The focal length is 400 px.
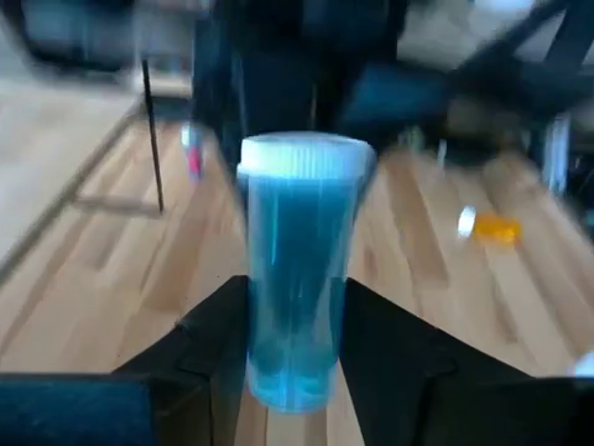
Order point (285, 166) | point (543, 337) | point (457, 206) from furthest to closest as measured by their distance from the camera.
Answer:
point (457, 206) > point (543, 337) > point (285, 166)

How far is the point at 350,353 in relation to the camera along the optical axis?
91 millimetres

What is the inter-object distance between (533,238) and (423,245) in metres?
0.143

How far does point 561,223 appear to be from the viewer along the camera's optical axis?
0.534 m

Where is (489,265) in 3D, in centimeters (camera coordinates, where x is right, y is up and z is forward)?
(21.1, -4.7, 45.9)

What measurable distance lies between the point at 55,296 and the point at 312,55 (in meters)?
0.354

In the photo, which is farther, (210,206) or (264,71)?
(210,206)

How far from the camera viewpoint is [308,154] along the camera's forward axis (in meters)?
0.084

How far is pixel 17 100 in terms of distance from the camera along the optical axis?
1.134ft

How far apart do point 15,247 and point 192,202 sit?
0.286m

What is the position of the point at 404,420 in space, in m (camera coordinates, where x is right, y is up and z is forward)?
(0.018, -0.033, 0.069)

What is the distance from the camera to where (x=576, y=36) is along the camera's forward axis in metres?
0.561

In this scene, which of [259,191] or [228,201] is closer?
[259,191]

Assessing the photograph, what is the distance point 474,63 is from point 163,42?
97 mm

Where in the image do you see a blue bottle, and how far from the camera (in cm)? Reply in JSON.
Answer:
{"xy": [295, 268], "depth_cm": 9.0}

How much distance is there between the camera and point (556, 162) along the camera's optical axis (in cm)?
60.1

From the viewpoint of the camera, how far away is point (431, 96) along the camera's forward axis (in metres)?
0.122

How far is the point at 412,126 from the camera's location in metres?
0.126
